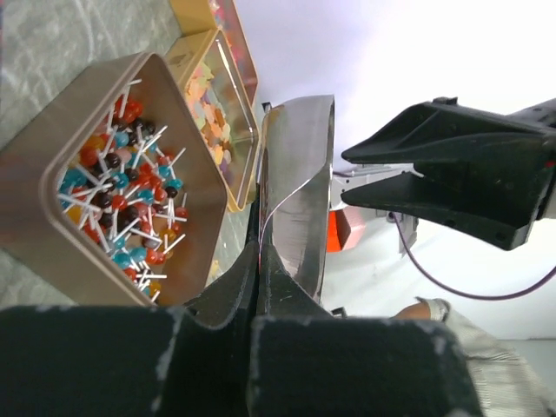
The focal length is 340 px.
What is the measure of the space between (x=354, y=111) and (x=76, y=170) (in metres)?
0.755

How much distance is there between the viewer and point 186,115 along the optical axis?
33.7 centimetres

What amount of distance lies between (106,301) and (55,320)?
24.1 cm

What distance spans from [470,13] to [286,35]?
372 mm

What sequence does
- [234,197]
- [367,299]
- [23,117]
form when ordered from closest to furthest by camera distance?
[23,117]
[234,197]
[367,299]

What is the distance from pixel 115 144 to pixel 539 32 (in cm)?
84.8

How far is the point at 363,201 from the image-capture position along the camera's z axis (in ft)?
0.852

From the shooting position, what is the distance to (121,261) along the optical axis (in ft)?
0.939

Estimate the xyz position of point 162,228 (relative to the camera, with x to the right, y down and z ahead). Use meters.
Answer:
(-0.120, 0.019, 0.358)

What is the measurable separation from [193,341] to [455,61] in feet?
2.932

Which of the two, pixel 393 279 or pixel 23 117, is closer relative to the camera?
pixel 23 117

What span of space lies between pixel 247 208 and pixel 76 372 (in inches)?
24.09

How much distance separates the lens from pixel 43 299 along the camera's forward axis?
22.8 centimetres

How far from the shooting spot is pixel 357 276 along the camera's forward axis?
178.1 centimetres

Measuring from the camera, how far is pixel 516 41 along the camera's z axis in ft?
2.324

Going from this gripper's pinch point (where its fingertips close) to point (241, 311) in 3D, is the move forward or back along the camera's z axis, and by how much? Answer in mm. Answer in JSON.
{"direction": "back", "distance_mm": 73}

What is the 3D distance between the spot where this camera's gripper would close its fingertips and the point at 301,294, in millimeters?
61

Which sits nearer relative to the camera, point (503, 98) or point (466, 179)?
point (466, 179)

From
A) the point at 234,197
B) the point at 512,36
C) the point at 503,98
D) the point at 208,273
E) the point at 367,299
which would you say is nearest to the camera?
the point at 208,273

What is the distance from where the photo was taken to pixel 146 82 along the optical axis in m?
0.313

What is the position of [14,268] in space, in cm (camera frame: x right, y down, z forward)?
(-16.5, 3.6, 21.1)

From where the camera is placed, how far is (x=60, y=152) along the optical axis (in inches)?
7.44

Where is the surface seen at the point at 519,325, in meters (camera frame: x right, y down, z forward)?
(1.621, 0.767, 2.248)

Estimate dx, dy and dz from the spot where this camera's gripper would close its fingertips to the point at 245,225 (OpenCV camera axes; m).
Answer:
(-0.052, 0.009, 0.477)

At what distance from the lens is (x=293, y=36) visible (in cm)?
73.2

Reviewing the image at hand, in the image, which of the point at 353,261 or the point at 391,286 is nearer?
the point at 353,261

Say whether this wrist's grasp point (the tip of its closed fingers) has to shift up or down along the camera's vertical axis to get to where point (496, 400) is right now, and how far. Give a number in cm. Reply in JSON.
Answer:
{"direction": "down", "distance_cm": 51.0}
